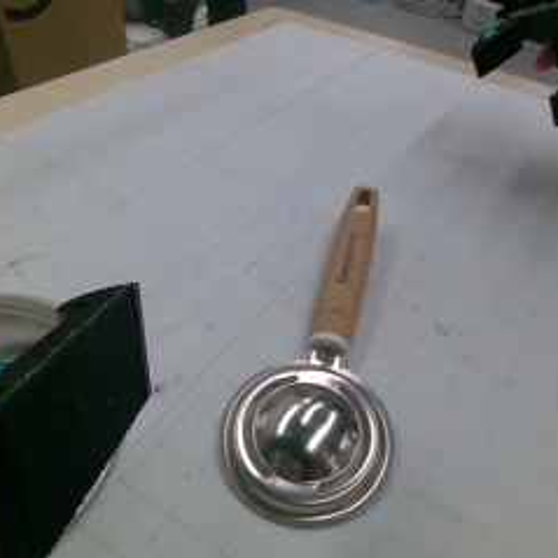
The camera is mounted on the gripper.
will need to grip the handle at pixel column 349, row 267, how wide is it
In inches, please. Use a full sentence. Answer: A grasp on the handle at pixel column 349, row 267 requires a jaw opening of about 0.9in.
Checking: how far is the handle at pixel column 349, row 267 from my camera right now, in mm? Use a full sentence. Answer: Looking through the camera, the handle at pixel column 349, row 267 is about 269mm away.
